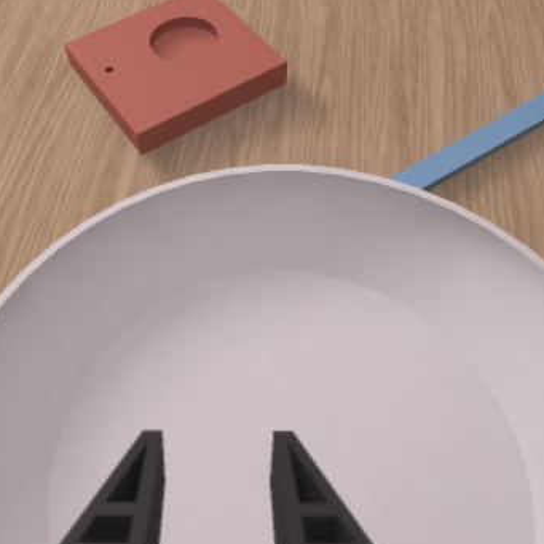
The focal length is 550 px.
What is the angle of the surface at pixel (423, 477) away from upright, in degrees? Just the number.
90
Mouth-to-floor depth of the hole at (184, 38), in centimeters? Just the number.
0.7
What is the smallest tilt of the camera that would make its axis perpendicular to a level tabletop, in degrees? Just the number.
32
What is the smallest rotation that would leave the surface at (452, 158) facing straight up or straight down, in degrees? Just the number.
1
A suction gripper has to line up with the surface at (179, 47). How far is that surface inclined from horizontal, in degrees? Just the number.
0
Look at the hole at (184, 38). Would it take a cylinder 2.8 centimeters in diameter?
Yes
